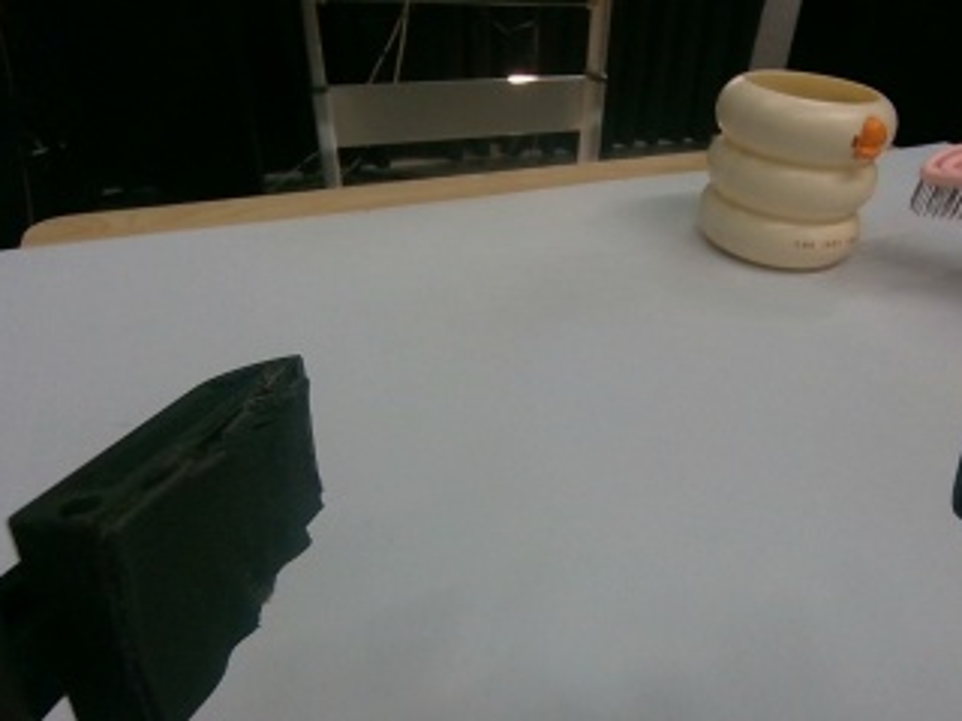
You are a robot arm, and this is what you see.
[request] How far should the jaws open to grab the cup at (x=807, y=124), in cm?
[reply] 9.7 centimetres
